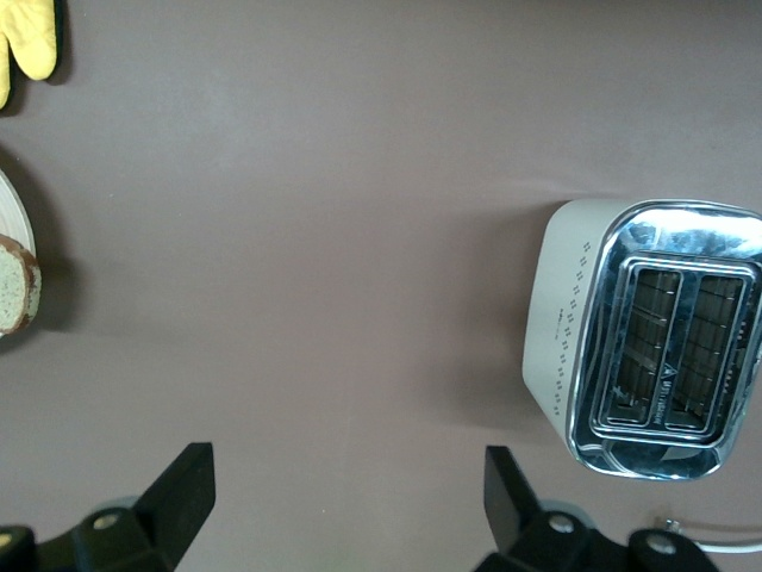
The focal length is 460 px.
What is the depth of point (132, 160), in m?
0.543
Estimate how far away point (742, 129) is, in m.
0.516
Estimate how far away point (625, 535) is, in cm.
61.8
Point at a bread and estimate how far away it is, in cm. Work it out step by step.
Location: (19, 268)
Edge pixels: (20, 244), (20, 328)
Size in the image = 328 − 244 = 84 px
Real size ≈ 9.6 cm
Depth = focal length × real size / size in the image = 460 × 9.6 / 84 = 52.6 cm
